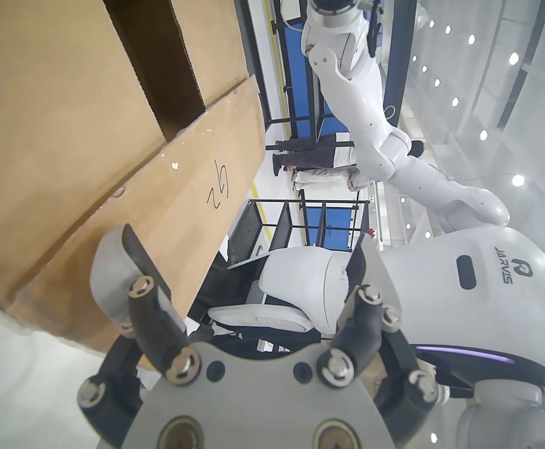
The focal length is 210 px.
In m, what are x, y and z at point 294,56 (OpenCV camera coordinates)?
(0.419, -2.140, 2.450)

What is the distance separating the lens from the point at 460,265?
35.0 cm

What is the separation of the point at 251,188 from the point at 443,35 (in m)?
5.453

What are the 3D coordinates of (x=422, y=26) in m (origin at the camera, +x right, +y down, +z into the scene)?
(3.563, -4.431, 3.953)

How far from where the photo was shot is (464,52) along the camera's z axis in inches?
130.92

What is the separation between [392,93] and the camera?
796 millimetres

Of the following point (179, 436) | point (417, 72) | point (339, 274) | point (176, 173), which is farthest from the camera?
point (417, 72)

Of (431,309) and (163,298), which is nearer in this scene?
(163,298)

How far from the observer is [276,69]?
8.272 ft

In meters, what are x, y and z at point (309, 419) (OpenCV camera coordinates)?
(0.012, 0.046, 0.046)

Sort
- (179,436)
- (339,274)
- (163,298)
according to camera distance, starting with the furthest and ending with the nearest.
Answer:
1. (339,274)
2. (163,298)
3. (179,436)

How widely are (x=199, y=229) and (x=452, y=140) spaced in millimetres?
5873

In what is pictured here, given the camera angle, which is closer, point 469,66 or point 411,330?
point 411,330

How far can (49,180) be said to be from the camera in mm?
85

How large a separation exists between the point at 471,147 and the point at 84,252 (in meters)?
5.638

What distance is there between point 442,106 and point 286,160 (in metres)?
4.237

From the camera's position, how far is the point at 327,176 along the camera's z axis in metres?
3.282

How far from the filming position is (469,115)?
3.537 m

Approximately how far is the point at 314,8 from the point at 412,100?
6072 millimetres

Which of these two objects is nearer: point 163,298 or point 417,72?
point 163,298

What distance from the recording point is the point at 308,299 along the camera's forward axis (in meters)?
0.504

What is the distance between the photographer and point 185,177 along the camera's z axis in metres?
0.159

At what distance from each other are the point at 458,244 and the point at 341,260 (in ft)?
0.774
